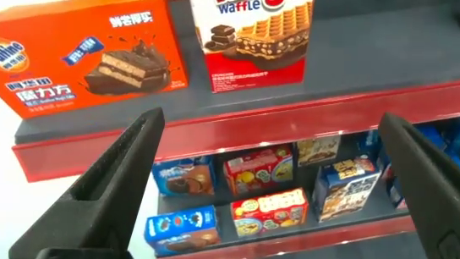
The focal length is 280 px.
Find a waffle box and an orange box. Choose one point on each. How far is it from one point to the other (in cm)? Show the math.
Waffle box: pixel (252, 13), depth ≈ 22.7 cm
Orange box: pixel (263, 213), depth ≈ 53.9 cm
Gap across the image ≈ 24.9 cm
Depth gap = 53.9 - 22.7 = 31.2 cm
Distance = sqrt(gap across the image^2 + depth gap^2) = sqrt(24.9^2 + 31.2^2) = 39.9 cm
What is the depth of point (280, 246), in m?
0.59
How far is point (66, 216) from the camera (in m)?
0.07
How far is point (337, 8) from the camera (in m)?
0.39
